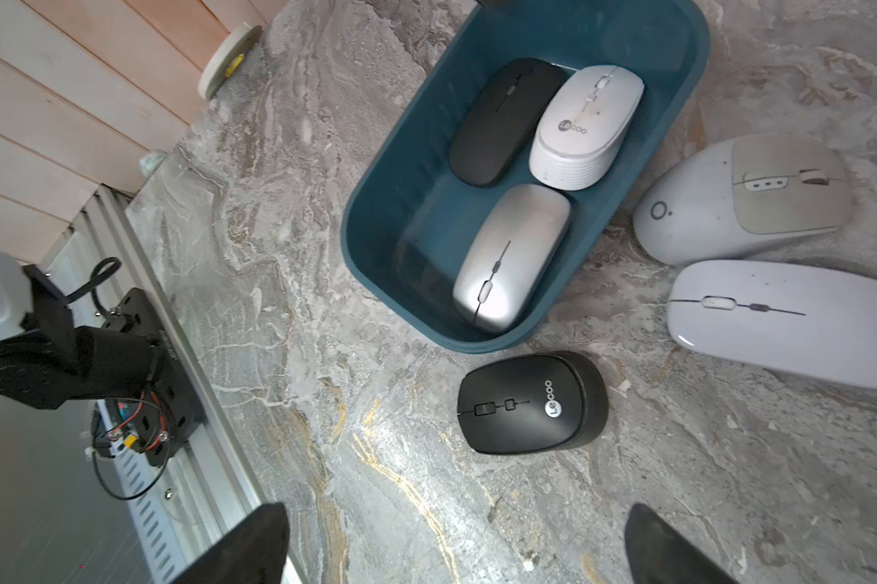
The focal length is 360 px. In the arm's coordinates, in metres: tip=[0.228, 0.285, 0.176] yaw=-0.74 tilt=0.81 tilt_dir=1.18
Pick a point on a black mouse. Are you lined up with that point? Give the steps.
Black mouse: at (532, 400)
Going straight down, the gripper lands at: (541, 467)
Error right in the picture ≈ 0.000 m
Error up in the picture ≈ 0.040 m
Picture right, in the arm's axes = (cos(yaw), sin(yaw)) = (cos(-0.74), sin(-0.74)) = (0.738, -0.674)
Picture up, in the arm's axes = (-sin(yaw), cos(yaw)) = (0.674, 0.738)
Move = error right × picture right + error up × picture up = 0.000 × (0.738, -0.674) + 0.040 × (0.674, 0.738) = (0.027, 0.030) m
New position = tip + move = (0.228, 0.285) + (0.027, 0.030) = (0.255, 0.315) m
Distance to move = √(0.027² + 0.030²) = 0.040 m
Lined up (within 0.02 m)? 0.040 ≥ 0.02, so no
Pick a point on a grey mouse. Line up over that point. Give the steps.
Grey mouse: at (521, 232)
Going straight down, the gripper lands at: (541, 467)
Error right in the picture ≈ -0.002 m
Error up in the picture ≈ 0.149 m
Picture right, in the arm's axes = (cos(yaw), sin(yaw)) = (cos(-0.74), sin(-0.74)) = (0.738, -0.674)
Picture up, in the arm's axes = (-sin(yaw), cos(yaw)) = (0.674, 0.738)
Move = error right × picture right + error up × picture up = -0.002 × (0.738, -0.674) + 0.149 × (0.674, 0.738) = (0.099, 0.111) m
New position = tip + move = (0.228, 0.285) + (0.099, 0.111) = (0.327, 0.396) m
Distance to move = √(0.099² + 0.111²) = 0.149 m
Lined up before the move (within 0.02 m)? 0.149 ≥ 0.02, so no
